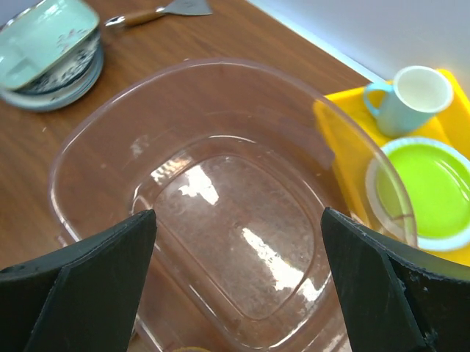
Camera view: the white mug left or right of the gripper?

right

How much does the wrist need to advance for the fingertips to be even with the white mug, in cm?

29.2

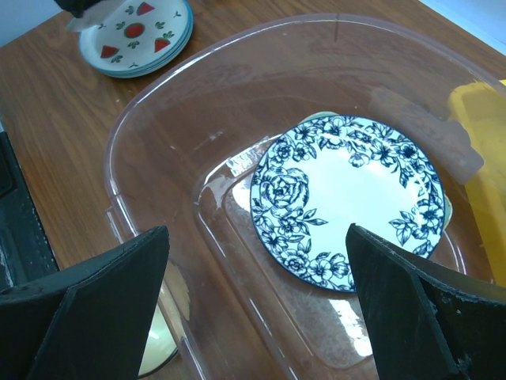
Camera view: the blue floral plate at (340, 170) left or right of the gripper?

right

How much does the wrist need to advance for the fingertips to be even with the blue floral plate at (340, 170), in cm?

18.6

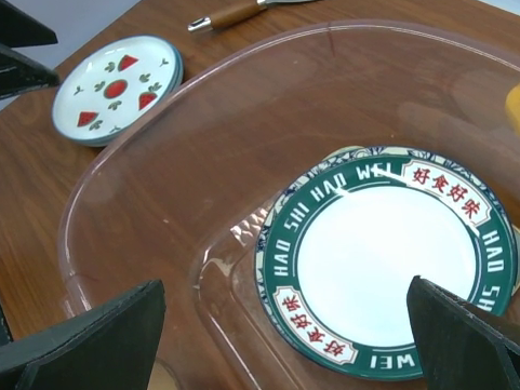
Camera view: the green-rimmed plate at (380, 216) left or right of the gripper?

right

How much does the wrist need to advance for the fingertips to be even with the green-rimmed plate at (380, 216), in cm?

17.5

